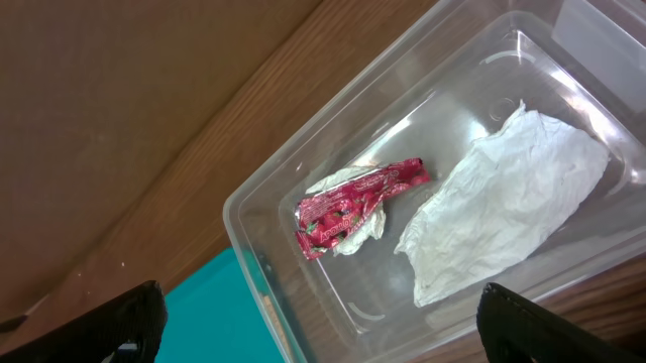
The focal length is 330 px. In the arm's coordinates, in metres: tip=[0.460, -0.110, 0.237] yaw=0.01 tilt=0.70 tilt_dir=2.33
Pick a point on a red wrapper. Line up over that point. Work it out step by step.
Red wrapper: pixel (333, 212)
Spot straight below the gripper: (447, 235)
Gap right in the image: about -0.099 m
Gap up in the image: about 0.019 m
Image right, in the arm's axes = (cos(yaw), sin(yaw)) = (cos(0.01), sin(0.01)) = (1.000, 0.010)
Image up, in the arm's axes = (-sin(yaw), cos(yaw)) = (-0.010, 1.000)
Move = gap right * image right + gap up * image up = -0.099 * (1.000, 0.010) + 0.019 * (-0.010, 1.000) = (-0.099, 0.018) m
Target = tip + move = (0.460, -0.110) + (-0.099, 0.018) = (0.361, -0.092) m
Distance to move = sqrt((-0.099)^2 + 0.018^2) = 0.101 m
Already lined up (within 0.02 m)? 0.101 >= 0.02, so no
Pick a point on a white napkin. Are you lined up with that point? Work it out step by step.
White napkin: pixel (528, 172)
Spot straight below the gripper: (447, 235)
Gap right in the image: about 0.063 m
Gap up in the image: about 0.053 m
Image right, in the arm's axes = (cos(yaw), sin(yaw)) = (cos(0.01), sin(0.01)) = (1.000, 0.010)
Image up, in the arm's axes = (-sin(yaw), cos(yaw)) = (-0.010, 1.000)
Move = gap right * image right + gap up * image up = 0.063 * (1.000, 0.010) + 0.053 * (-0.010, 1.000) = (0.062, 0.054) m
Target = tip + move = (0.460, -0.110) + (0.062, 0.054) = (0.522, -0.056) m
Distance to move = sqrt(0.062^2 + 0.054^2) = 0.082 m
Lined up (within 0.02 m)? 0.082 >= 0.02, so no
